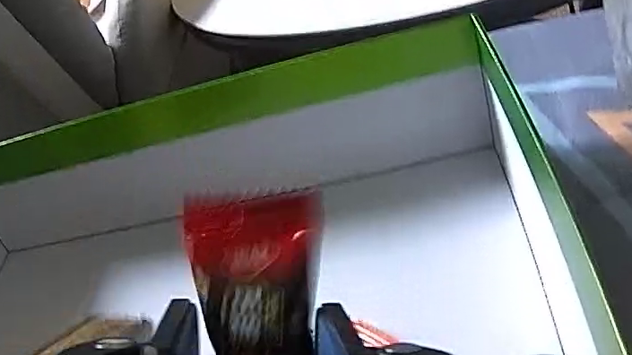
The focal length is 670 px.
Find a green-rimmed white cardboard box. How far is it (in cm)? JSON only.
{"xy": [450, 233], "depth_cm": 26.0}
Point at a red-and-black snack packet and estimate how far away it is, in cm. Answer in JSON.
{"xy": [250, 249], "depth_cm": 13.8}
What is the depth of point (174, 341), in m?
0.11
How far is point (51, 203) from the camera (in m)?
0.33
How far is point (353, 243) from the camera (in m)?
0.28
